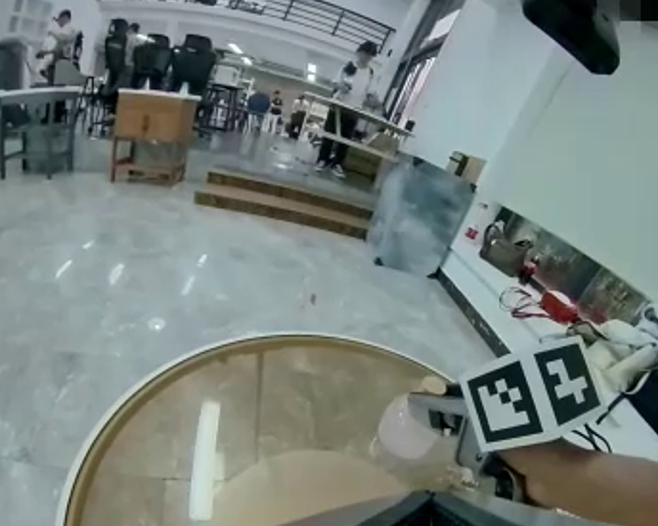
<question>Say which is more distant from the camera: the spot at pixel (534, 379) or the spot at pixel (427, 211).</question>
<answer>It's the spot at pixel (427, 211).</answer>
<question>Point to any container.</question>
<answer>(398, 435)</answer>
